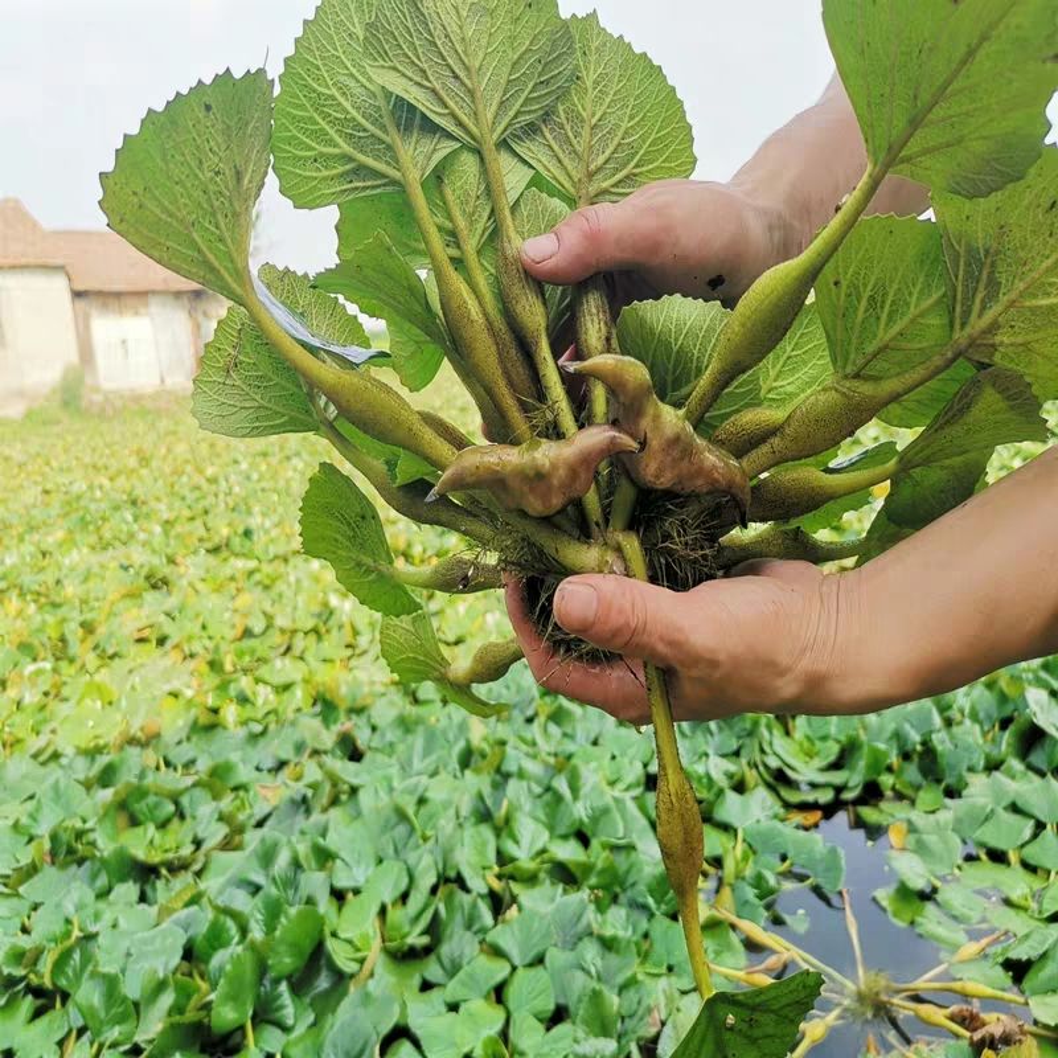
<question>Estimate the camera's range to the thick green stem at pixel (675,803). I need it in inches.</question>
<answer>Looks like 20.2 inches.</answer>
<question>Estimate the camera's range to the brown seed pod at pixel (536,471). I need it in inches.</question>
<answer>Looks like 19.3 inches.</answer>
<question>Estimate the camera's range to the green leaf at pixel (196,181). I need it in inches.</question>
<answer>Looks like 20.1 inches.</answer>
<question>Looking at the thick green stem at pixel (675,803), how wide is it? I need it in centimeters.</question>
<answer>Looks like 1.3 centimeters.</answer>
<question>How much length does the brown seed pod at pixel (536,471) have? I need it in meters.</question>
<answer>I'd guess 0.069 meters.</answer>
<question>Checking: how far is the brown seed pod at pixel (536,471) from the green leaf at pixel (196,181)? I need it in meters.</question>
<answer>About 0.156 meters, straight-line.</answer>
